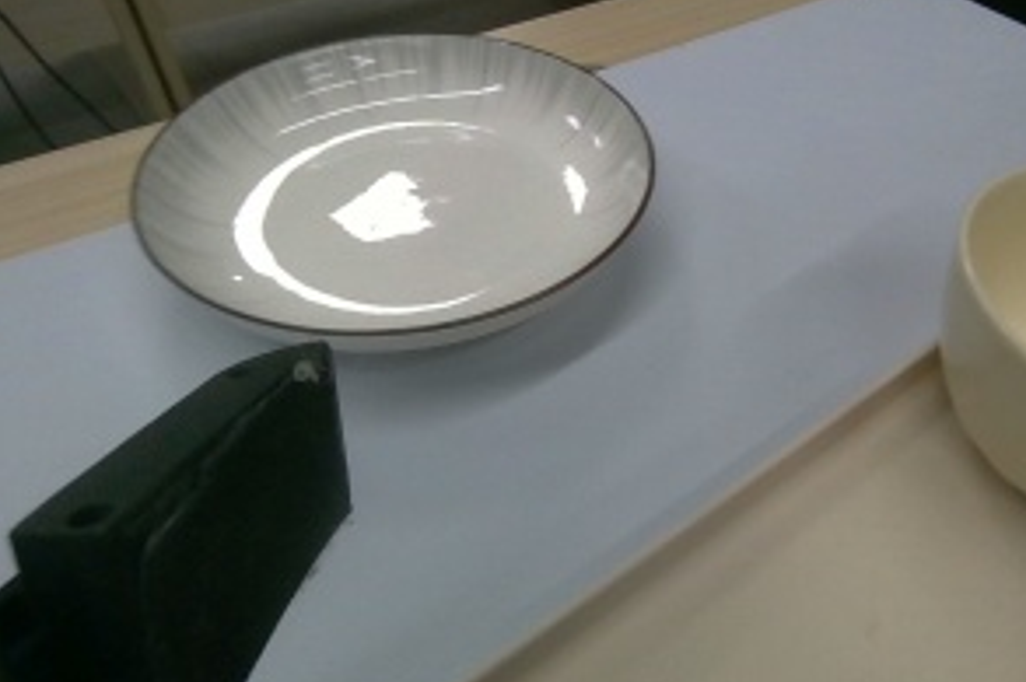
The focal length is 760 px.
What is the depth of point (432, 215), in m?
0.288
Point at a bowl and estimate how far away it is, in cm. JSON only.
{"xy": [397, 187], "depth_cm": 29.7}
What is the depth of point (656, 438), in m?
0.231
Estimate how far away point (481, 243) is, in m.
0.279
